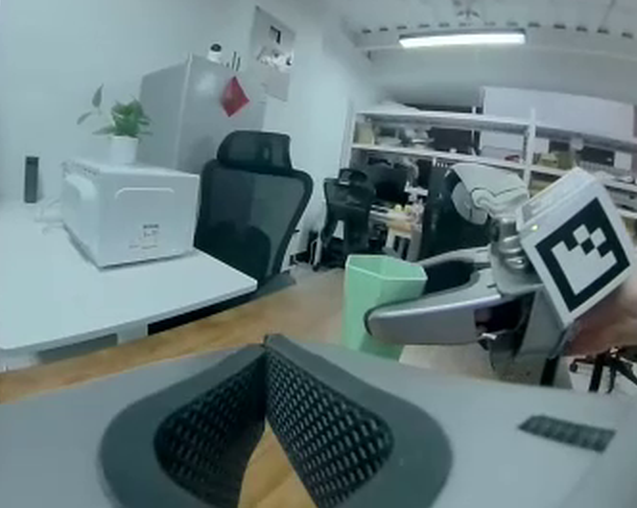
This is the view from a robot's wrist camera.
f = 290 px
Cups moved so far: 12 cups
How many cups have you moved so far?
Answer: I have moved 12 cups so far.
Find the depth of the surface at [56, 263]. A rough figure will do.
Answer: 56 centimetres
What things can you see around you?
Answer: I can see a green cup held by another gripper, a black-and-white square marker, a white box-shaped appliance, a potted plant, office chairs and shelves.
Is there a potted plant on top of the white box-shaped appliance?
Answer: Yes, a potted plant is sitting on top of it.
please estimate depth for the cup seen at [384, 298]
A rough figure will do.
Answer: 22 centimetres
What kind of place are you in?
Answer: An office or lab room
